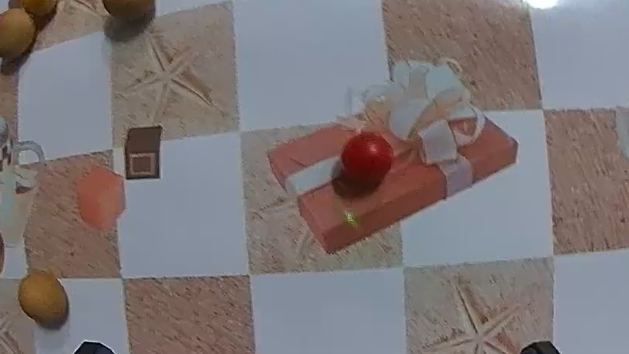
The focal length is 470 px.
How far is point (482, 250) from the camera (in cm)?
19.1
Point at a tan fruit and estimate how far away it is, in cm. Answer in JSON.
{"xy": [41, 294], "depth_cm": 20.4}
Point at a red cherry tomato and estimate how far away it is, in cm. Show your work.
Location: (367, 160)
Edges: (354, 183), (378, 134)
Size in pixels = sqrt((378 - 354)^2 + (183 - 134)^2) = 55 px
Actual size: about 2.2 cm
Distance from the camera = focal length * actual size / size in pixels = 470 * 2.2 / 55 = 18.8 cm
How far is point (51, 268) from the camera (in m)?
0.224
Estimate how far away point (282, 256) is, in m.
0.204
